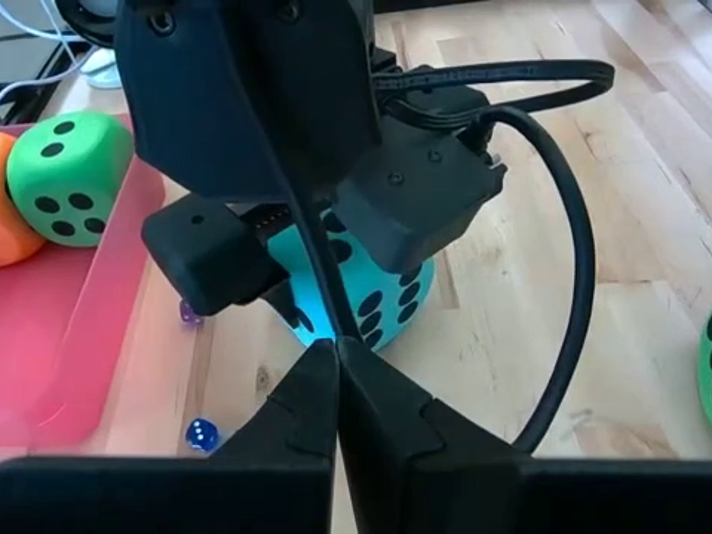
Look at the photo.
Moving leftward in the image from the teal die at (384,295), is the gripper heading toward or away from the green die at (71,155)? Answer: Toward.
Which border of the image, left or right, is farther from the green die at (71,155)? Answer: Right.
